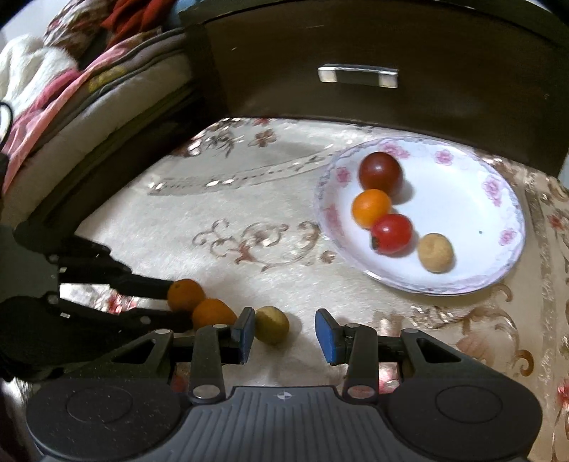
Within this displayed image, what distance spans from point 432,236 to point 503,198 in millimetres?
91

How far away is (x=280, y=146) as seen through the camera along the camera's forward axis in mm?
314

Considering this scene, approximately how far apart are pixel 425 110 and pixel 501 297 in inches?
8.30

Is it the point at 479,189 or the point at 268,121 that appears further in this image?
the point at 268,121

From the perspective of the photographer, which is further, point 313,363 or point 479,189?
point 479,189

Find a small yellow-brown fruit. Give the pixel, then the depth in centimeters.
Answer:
[272, 324], 15.2 centimeters

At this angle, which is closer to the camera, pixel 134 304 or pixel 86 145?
pixel 134 304

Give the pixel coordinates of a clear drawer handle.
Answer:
(357, 75)

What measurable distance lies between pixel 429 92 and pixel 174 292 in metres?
0.313

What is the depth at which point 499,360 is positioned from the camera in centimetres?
12.0

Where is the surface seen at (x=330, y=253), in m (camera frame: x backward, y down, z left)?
(-0.207, 0.002, -0.035)

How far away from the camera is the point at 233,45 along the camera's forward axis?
275 mm

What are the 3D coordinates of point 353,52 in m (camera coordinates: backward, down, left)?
(-0.223, -0.219, -0.074)

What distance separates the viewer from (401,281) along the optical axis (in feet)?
0.479

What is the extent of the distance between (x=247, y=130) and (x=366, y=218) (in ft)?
0.815

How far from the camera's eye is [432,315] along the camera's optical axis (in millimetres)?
155

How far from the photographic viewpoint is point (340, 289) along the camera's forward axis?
18.6cm

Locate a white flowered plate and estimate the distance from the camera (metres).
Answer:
(462, 184), 0.202 metres

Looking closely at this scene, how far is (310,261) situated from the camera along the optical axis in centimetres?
20.6

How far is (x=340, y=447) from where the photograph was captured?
3.9 centimetres
